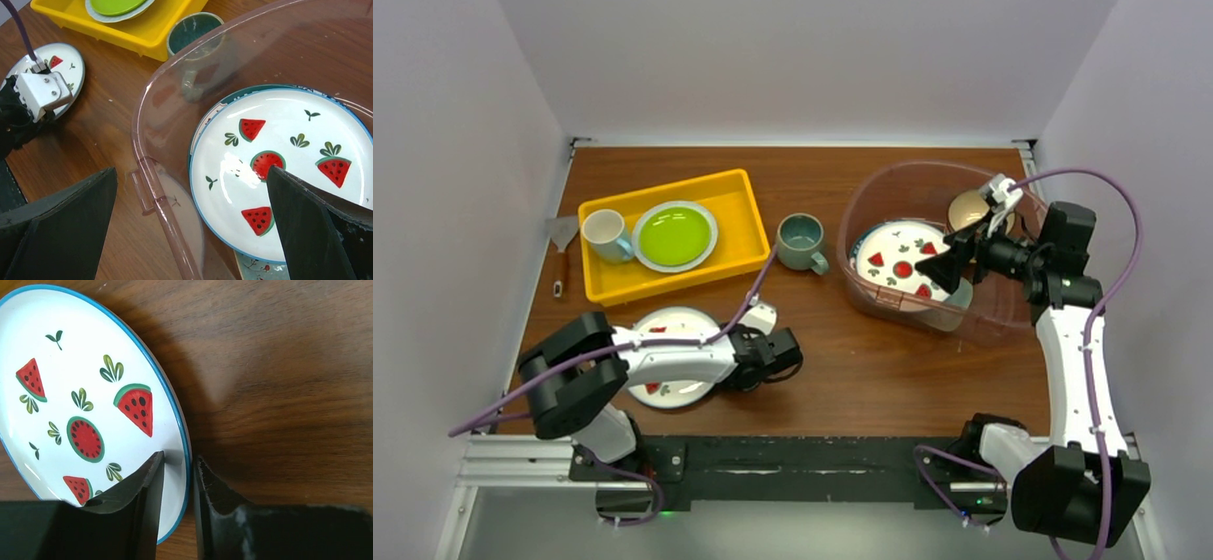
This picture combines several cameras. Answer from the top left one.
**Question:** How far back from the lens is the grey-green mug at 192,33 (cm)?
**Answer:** 42.6 cm

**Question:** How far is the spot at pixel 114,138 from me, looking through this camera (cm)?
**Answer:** 46.2 cm

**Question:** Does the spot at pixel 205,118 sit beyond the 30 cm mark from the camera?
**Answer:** yes

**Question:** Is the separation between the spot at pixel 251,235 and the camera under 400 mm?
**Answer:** yes

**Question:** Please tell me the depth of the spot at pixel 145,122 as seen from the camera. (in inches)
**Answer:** 10.7 in

